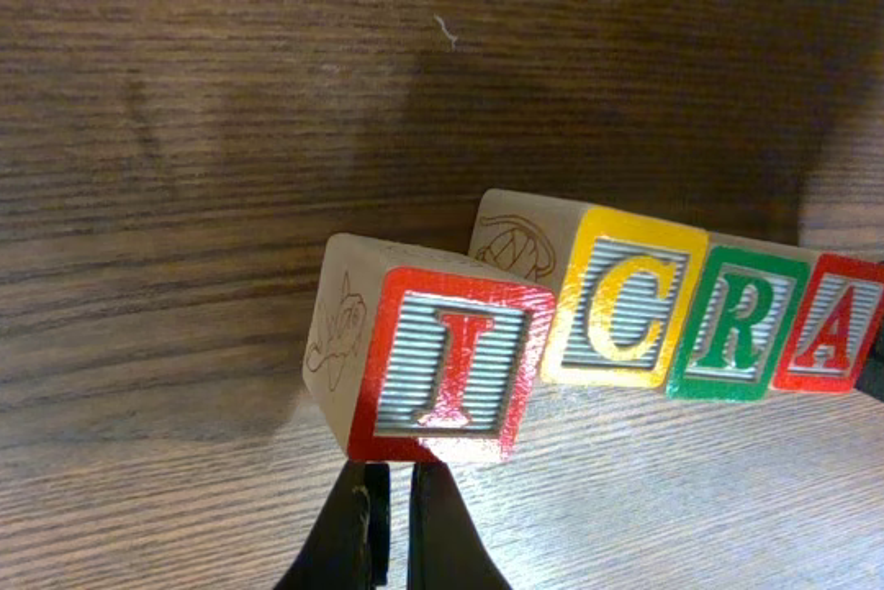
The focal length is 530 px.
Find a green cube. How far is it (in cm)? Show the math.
Position in the image: (755, 281)
Endpoints: (714, 398), (762, 253)
Span in the image = √((762 − 714)² + (398 − 253)²) = 153 px
Physical span ≈ 2.9 cm
Distance = focal length × physical span / span in the image = 530 × 2.9 / 153 = 10.0 cm
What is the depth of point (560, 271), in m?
0.086
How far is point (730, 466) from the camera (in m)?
0.165
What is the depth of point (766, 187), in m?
0.138
